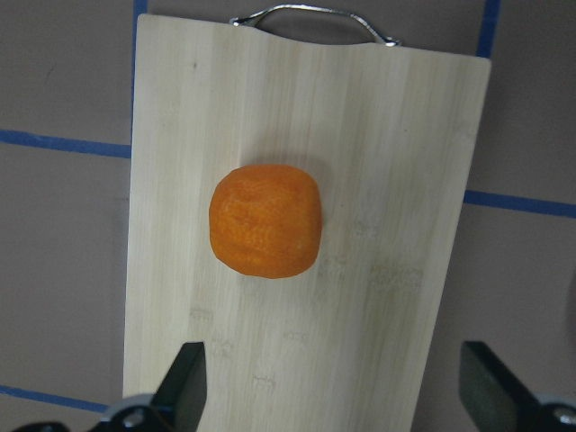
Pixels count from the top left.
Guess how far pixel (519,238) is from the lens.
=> 0.269 m
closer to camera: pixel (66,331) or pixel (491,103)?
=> pixel (491,103)
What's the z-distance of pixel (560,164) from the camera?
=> 0.257 m
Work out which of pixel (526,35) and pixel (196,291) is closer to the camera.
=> pixel (526,35)
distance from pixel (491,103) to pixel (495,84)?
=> 0.011 m
